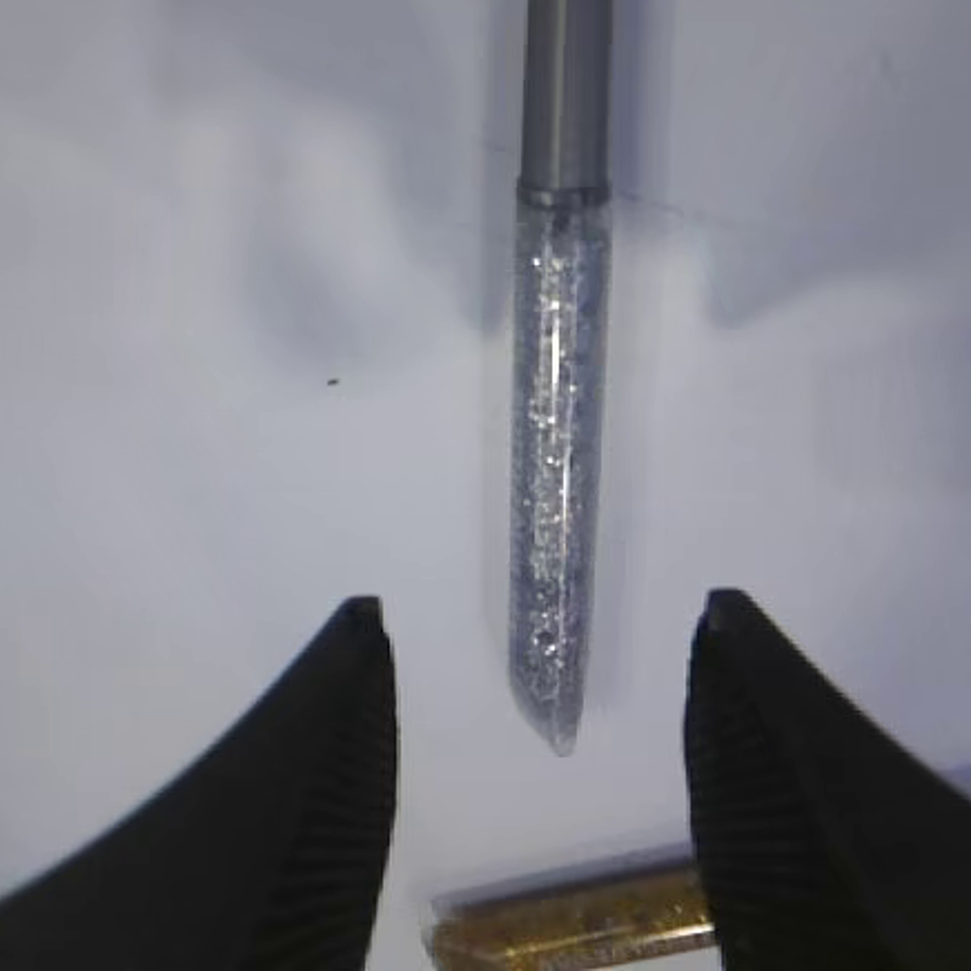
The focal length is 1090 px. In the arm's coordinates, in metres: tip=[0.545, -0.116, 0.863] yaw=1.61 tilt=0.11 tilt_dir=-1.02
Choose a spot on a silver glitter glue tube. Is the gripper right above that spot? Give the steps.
Silver glitter glue tube: at (555, 417)
Spot straight below the gripper: (561, 396)
Gap right in the picture ~ -0.001 m
Gap up in the picture ~ -0.004 m
Picture right, in the arm's axes = (cos(yaw), sin(yaw)) = (cos(1.61), sin(1.61)) = (-0.039, 0.999)
Picture up, in the arm's axes = (-sin(yaw), cos(yaw)) = (-0.999, -0.039)
Move = gap right * picture right + gap up * picture up = -0.001 * (-0.039, 0.999) + (-0.004) * (-0.999, -0.039) = (0.004, -0.001) m
New position = tip + move = (0.545, -0.116) + (0.004, -0.001) = (0.549, -0.117) m
Distance to move = sqrt(0.004**2 + (-0.001)**2) = 0.004 m
Lined up (within 0.02 m)? 0.004 < 0.02, so yes
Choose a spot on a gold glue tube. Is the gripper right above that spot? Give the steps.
Gold glue tube: at (626, 918)
Spot straight below the gripper: (561, 396)
Gap right in the picture ~ 0.015 m
Gap up in the picture ~ -0.108 m
Picture right, in the arm's axes = (cos(yaw), sin(yaw)) = (cos(1.61), sin(1.61)) = (-0.039, 0.999)
Picture up, in the arm's axes = (-sin(yaw), cos(yaw)) = (-0.999, -0.039)
Move = gap right * picture right + gap up * picture up = 0.015 * (-0.039, 0.999) + (-0.108) * (-0.999, -0.039) = (0.107, 0.019) m
New position = tip + move = (0.545, -0.116) + (0.107, 0.019) = (0.652, -0.097) m
Distance to move = sqrt(0.107**2 + 0.019**2) = 0.109 m
Lined up (within 0.02 m)? 0.109 >= 0.02, so no
